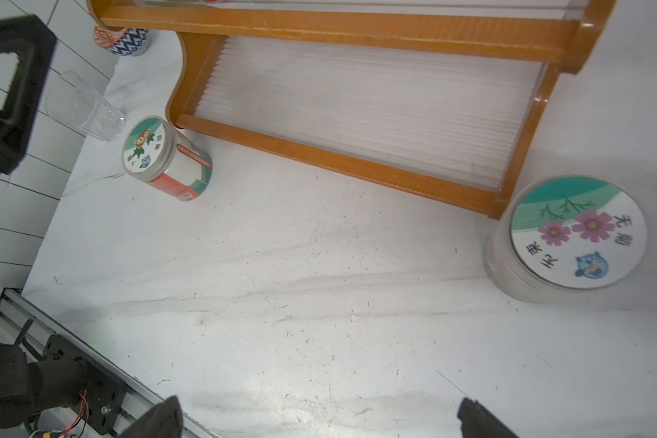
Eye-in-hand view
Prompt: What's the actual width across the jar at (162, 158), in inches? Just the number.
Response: 3.1

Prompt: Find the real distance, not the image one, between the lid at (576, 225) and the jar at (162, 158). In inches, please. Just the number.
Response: 17.0

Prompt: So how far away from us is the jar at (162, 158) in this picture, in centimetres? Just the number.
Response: 37.6

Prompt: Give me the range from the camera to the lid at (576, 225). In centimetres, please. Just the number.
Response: 20.0

